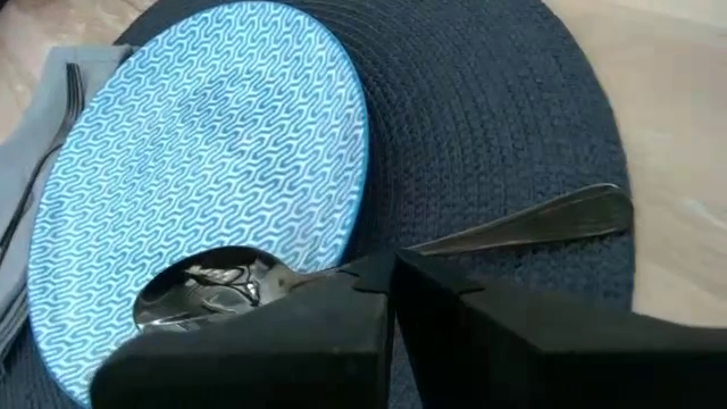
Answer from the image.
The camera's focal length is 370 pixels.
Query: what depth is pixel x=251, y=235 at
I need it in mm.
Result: 177 mm
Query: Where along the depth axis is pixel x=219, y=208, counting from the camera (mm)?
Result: 187 mm
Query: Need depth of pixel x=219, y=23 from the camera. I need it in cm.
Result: 21.8 cm
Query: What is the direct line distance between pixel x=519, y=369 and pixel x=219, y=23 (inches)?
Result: 9.4 in
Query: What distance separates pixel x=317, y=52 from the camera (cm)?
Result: 18.2 cm
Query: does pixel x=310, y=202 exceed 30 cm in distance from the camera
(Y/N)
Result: N
